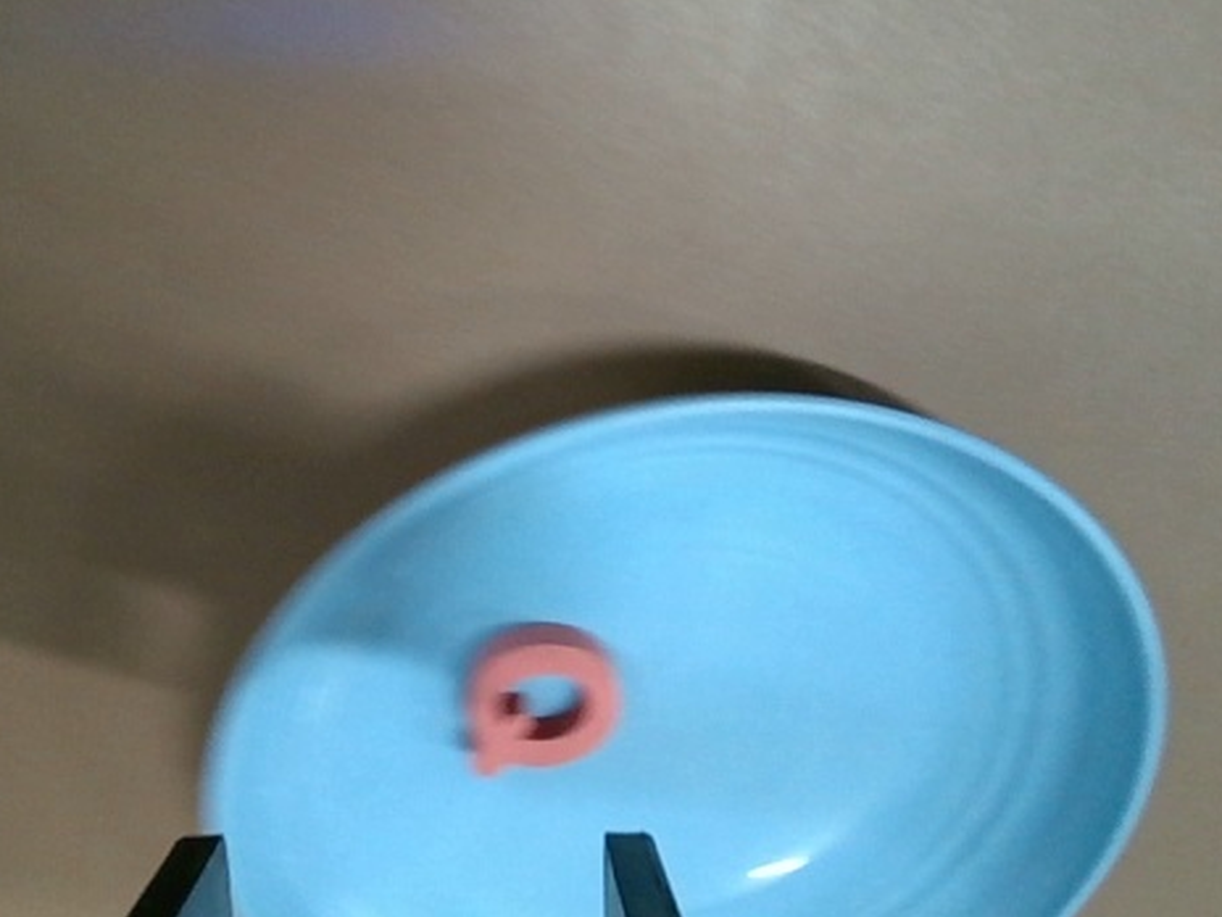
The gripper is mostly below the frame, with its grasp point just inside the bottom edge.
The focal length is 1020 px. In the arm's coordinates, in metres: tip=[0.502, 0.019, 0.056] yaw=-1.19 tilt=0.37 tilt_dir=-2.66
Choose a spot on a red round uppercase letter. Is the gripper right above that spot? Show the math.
Red round uppercase letter: pixel (543, 694)
Where the gripper would land: (416, 677)
Error right in the image ~ 0.026 m
Error up in the image ~ -0.005 m
Image right, in the arm's axes = (cos(yaw), sin(yaw)) = (cos(-1.19), sin(-1.19)) = (0.372, -0.928)
Image up, in the arm's axes = (-sin(yaw), cos(yaw)) = (0.928, 0.372)
Move = error right * image right + error up * image up = 0.026 * (0.372, -0.928) + (-0.005) * (0.928, 0.372) = (0.005, -0.026) m
Target = tip + move = (0.502, 0.019) + (0.005, -0.026) = (0.507, -0.007) m
Length of the move = sqrt(0.005**2 + (-0.026)**2) = 0.026 m
Lined up (within 0.02 m)? 0.026 >= 0.02, so no
